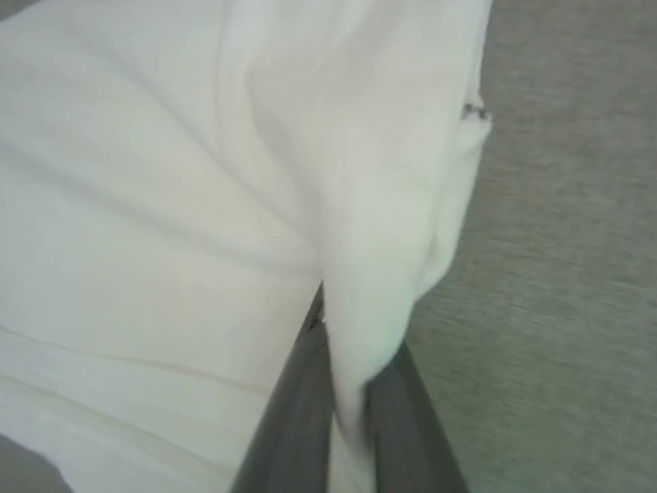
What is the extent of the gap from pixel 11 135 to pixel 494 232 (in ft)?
0.592

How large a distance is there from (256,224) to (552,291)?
0.083 meters

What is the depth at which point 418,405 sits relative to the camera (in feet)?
0.196

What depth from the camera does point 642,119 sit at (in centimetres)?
7.7

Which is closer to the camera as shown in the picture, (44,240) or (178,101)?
(178,101)

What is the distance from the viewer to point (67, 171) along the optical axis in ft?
0.416

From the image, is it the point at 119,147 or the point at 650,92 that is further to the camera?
the point at 119,147

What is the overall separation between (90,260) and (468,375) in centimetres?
13.3

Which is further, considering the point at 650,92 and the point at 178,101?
the point at 178,101

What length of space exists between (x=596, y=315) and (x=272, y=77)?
0.108 meters

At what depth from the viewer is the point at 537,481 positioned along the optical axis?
0.281ft

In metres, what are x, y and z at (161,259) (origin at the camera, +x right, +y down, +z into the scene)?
(-0.057, 0.004, 0.118)

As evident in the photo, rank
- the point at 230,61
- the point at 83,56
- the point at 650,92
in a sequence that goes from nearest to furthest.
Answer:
the point at 650,92
the point at 230,61
the point at 83,56

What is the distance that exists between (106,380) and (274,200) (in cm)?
9.5

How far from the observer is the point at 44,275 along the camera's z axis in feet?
0.434

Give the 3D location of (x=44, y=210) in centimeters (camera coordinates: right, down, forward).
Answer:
(-11.0, -1.4, 13.2)

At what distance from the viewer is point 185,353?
11.7 cm

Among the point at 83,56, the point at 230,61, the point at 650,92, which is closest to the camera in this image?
the point at 650,92

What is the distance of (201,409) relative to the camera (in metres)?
0.116

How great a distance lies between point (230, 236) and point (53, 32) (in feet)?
0.357

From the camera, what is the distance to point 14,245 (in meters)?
0.136

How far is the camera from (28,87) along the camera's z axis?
0.131 meters

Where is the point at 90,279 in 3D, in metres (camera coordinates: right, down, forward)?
(-0.087, 0.012, 0.127)
